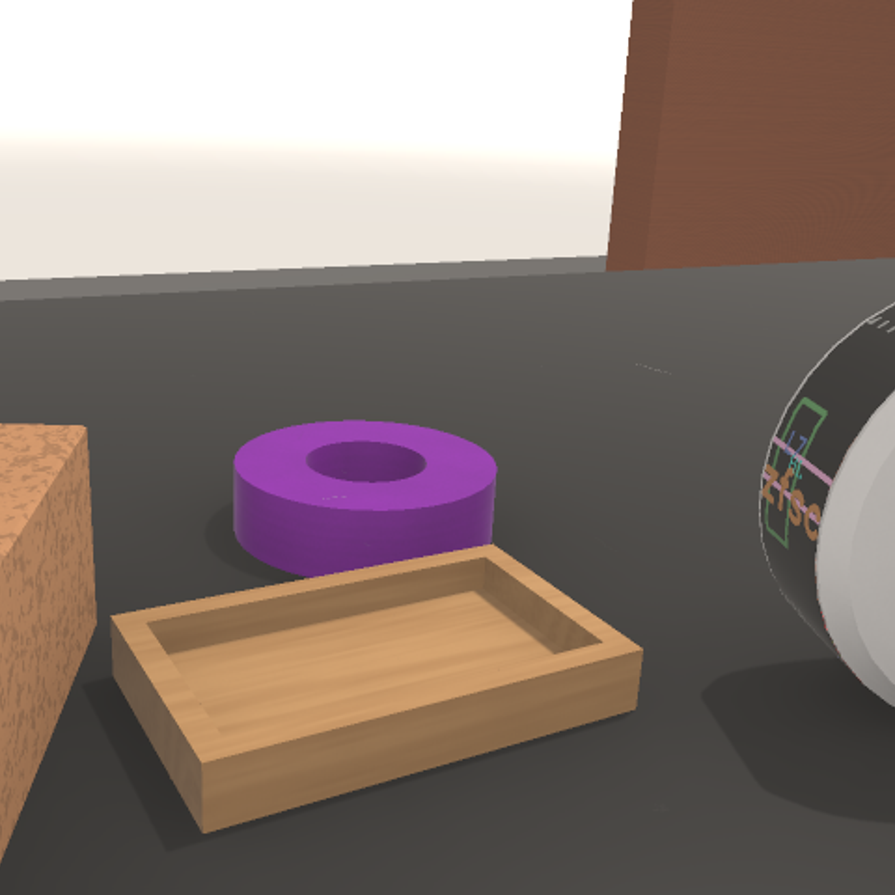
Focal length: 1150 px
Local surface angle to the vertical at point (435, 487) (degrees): 90
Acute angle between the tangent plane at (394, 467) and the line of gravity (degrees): 0
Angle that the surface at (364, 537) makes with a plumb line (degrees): 0
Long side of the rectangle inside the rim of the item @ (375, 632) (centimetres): 7.9
